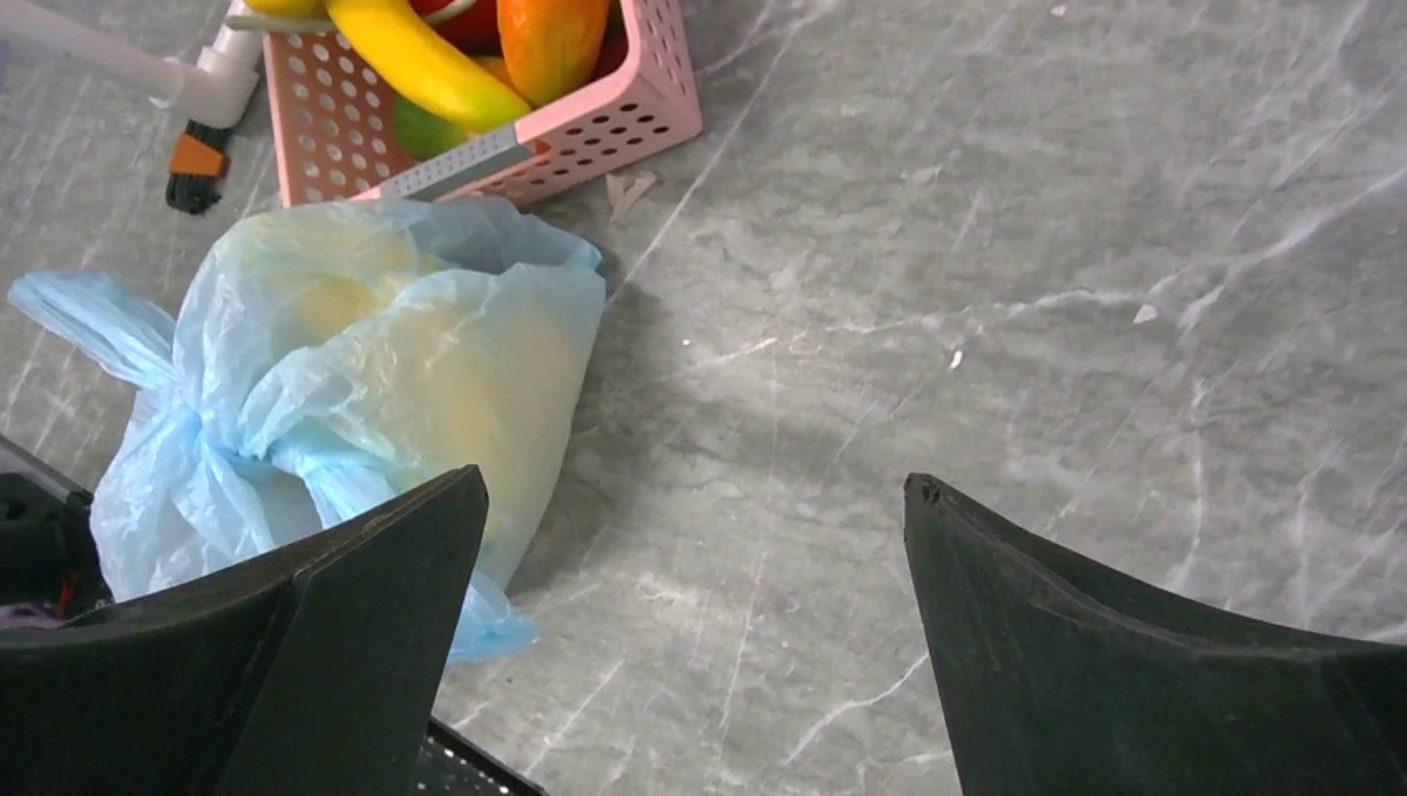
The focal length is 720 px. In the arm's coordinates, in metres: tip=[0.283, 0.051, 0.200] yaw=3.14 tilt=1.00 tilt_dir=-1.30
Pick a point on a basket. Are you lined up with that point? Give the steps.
Basket: at (646, 100)
Spot straight below the gripper: (872, 465)
Offset right in the picture: about -0.081 m
Offset up in the picture: about 0.158 m
Picture right, in the arm's axes = (cos(yaw), sin(yaw)) = (cos(3.14), sin(3.14)) = (-1.000, 0.002)
Picture up, in the arm's axes = (-sin(yaw), cos(yaw)) = (-0.002, -1.000)
Move = offset right * picture right + offset up * picture up = -0.081 * (-1.000, 0.002) + 0.158 * (-0.002, -1.000) = (0.081, -0.158) m
New position = tip + move = (0.283, 0.051) + (0.081, -0.158) = (0.364, -0.107) m
Length of the move = sqrt(0.081^2 + (-0.158)^2) = 0.178 m
Lined up (within 0.02 m)? 0.178 >= 0.02, so no
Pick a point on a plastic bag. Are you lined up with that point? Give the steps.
Plastic bag: at (382, 365)
Spot straight below the gripper: (872, 465)
Offset right in the picture: about -0.168 m
Offset up in the picture: about 0.040 m
Picture right, in the arm's axes = (cos(yaw), sin(yaw)) = (cos(3.14), sin(3.14)) = (-1.000, 0.002)
Picture up, in the arm's axes = (-sin(yaw), cos(yaw)) = (-0.002, -1.000)
Move = offset right * picture right + offset up * picture up = -0.168 * (-1.000, 0.002) + 0.040 * (-0.002, -1.000) = (0.168, -0.040) m
New position = tip + move = (0.283, 0.051) + (0.168, -0.040) = (0.451, 0.011) m
Length of the move = sqrt(0.168^2 + (-0.040)^2) = 0.173 m
Lined up (within 0.02 m)? 0.173 >= 0.02, so no
